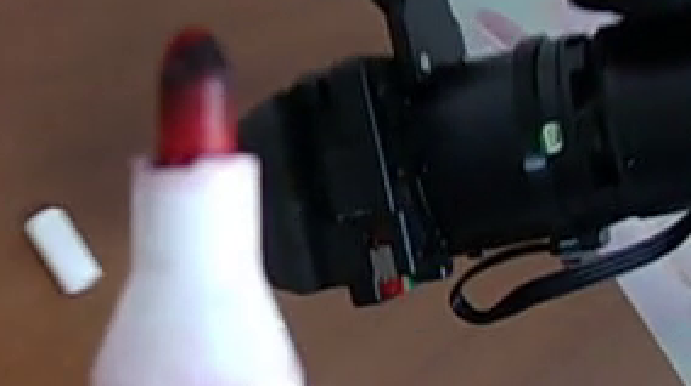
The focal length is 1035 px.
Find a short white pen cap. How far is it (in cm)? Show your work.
Position in the image: (63, 248)
Opposite edges: (39, 211), (86, 289)
Span in pixels = sqrt((86 - 39)^2 + (289 - 211)^2) = 91 px
Real span ≈ 3.4 cm
Distance from the camera = focal length * real span / span in pixels = 1035 * 3.4 / 91 = 38.7 cm
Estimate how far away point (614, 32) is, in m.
0.261
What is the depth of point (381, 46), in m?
0.605
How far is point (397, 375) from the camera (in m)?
0.470
